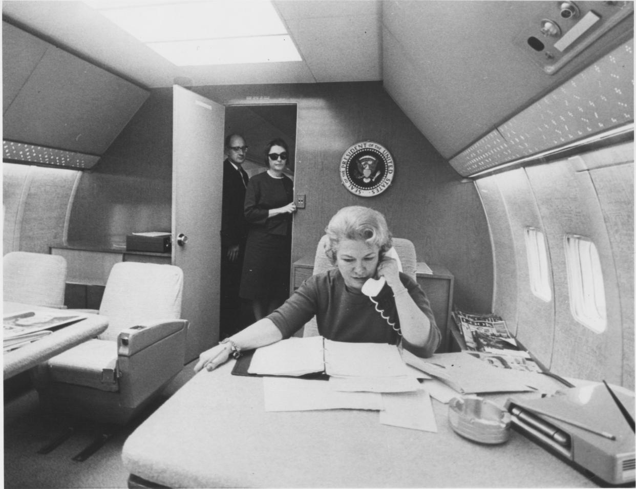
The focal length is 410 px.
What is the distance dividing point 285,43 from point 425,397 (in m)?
2.85

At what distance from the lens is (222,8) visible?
2600 millimetres

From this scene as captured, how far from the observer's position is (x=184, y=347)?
2.90m

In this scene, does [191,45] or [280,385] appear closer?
[280,385]

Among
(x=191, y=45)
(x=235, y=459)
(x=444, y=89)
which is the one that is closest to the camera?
(x=235, y=459)

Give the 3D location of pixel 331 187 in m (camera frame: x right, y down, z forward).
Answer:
(0.13, -0.57, 4.11)

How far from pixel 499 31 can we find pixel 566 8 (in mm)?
329

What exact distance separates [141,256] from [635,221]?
3.70m

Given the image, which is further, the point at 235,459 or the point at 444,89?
the point at 444,89

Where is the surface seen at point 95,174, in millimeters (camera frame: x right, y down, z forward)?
(-2506, -784, 4582)

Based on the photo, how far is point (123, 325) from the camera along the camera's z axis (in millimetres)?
2895

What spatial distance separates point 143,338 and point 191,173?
175 centimetres

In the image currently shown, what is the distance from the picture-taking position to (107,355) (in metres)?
2.62

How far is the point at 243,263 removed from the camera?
4113mm

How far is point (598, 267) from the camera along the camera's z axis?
6.25ft

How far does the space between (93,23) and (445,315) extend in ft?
11.2

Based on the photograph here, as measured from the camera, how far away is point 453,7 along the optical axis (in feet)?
4.84

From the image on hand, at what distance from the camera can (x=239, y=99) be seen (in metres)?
4.23

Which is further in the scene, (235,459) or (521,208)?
(521,208)

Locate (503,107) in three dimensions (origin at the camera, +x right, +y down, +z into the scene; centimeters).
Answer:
(77, -57, 169)

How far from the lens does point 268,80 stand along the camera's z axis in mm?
4043

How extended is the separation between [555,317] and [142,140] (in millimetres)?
4216

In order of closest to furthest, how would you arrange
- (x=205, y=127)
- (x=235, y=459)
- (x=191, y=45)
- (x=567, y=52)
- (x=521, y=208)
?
(x=235, y=459)
(x=567, y=52)
(x=521, y=208)
(x=191, y=45)
(x=205, y=127)
